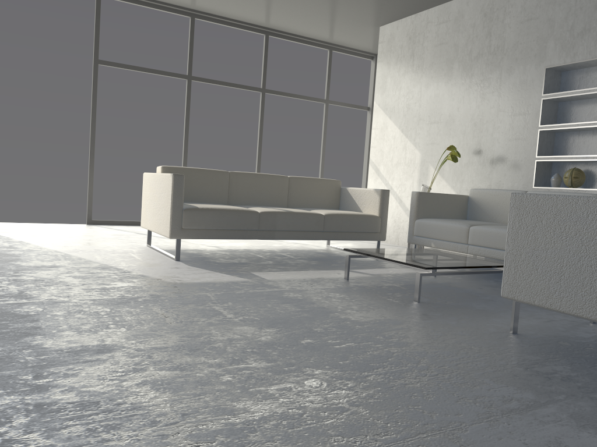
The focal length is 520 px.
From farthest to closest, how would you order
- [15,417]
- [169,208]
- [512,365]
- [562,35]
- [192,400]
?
[562,35] → [169,208] → [512,365] → [192,400] → [15,417]

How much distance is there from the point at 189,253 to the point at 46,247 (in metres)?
1.01

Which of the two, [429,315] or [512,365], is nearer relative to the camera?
[512,365]

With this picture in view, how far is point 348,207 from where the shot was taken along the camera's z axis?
4.76 metres

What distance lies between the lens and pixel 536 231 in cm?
202

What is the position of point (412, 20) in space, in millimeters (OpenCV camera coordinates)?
(1230, -2199, 5579)

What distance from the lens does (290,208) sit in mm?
4606

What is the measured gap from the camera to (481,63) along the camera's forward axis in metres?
4.77

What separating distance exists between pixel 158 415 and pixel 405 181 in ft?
15.5

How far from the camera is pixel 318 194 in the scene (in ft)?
15.5

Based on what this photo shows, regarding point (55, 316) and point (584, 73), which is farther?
point (584, 73)

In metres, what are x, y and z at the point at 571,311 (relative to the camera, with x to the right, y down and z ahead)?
(1.00, 0.32, 1.89)

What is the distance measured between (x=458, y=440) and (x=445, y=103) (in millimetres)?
4445

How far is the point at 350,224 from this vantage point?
4198 mm

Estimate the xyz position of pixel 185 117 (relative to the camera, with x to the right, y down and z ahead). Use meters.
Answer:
(-1.31, -1.24, 6.02)

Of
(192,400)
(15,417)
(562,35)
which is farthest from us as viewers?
(562,35)

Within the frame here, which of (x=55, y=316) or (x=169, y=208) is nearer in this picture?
(x=55, y=316)

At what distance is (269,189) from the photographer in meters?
4.47

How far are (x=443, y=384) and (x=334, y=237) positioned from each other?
104 inches

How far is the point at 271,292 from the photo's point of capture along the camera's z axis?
269cm

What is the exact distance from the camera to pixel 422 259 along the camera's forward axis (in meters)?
2.96

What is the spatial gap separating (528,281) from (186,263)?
2170mm

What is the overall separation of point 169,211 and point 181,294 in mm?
1112
